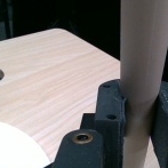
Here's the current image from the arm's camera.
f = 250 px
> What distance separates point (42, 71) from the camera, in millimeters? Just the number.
472
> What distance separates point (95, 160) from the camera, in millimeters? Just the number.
64
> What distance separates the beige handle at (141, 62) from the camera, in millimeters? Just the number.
83
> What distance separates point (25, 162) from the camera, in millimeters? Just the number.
288
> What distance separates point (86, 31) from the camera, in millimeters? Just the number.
1615
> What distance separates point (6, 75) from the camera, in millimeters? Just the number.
441
